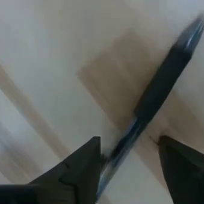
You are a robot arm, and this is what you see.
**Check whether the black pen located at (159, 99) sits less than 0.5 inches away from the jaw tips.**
nope

